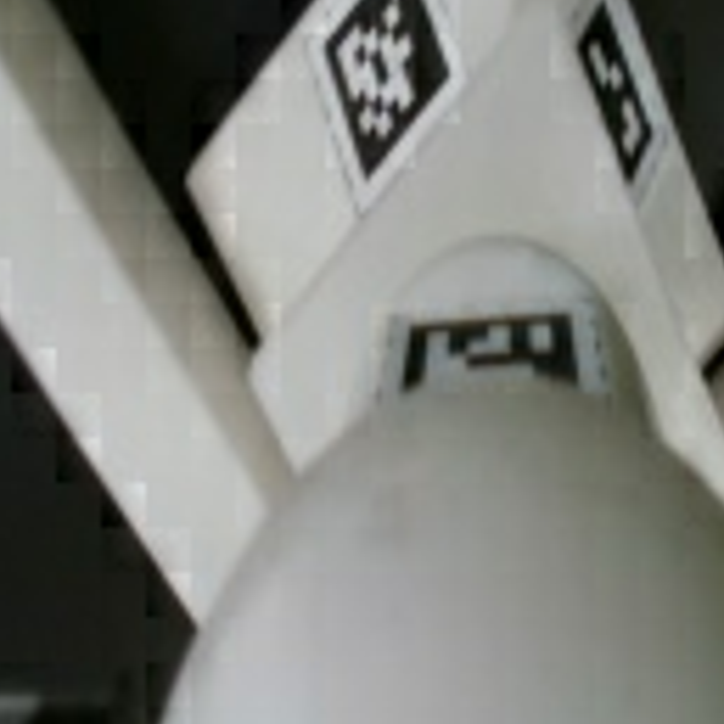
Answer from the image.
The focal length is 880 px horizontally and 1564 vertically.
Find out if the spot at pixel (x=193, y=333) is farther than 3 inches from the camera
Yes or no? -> Yes
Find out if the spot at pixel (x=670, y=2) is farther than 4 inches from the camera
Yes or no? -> Yes
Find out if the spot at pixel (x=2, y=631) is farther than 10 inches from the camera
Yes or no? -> No
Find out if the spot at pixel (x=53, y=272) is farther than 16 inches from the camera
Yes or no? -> No
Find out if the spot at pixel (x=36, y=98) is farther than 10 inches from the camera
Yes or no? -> No
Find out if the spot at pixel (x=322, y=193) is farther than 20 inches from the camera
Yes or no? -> No
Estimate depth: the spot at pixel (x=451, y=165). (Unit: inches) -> Roughly 5.2 inches
